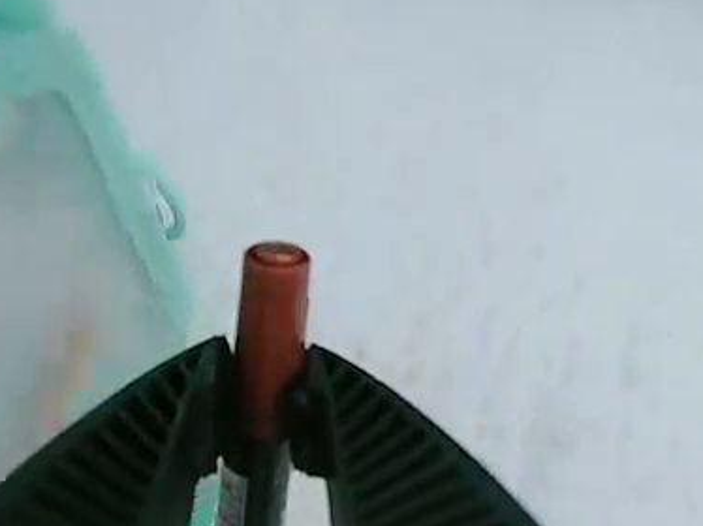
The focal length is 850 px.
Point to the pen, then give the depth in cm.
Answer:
(271, 325), 13.0 cm

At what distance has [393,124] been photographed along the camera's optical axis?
1.132 feet

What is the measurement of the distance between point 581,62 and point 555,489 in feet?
0.56

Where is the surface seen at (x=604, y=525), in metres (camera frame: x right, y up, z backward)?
(0.084, -0.087, -0.291)

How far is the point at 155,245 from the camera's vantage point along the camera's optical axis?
32.3 centimetres

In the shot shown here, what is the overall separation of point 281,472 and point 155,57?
0.26 metres

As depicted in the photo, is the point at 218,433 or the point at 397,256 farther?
the point at 397,256

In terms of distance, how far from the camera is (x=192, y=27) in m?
0.36

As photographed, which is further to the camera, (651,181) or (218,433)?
(651,181)

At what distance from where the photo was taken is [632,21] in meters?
0.36

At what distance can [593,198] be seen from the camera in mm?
332

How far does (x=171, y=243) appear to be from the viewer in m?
0.33

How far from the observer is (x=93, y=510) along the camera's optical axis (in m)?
0.10

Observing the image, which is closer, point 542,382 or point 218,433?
point 218,433

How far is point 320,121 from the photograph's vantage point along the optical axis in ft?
1.14

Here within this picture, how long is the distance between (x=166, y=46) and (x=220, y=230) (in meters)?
0.09

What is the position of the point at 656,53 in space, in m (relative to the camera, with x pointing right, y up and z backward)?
(0.123, 0.085, -0.352)

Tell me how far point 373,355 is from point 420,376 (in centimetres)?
1.8
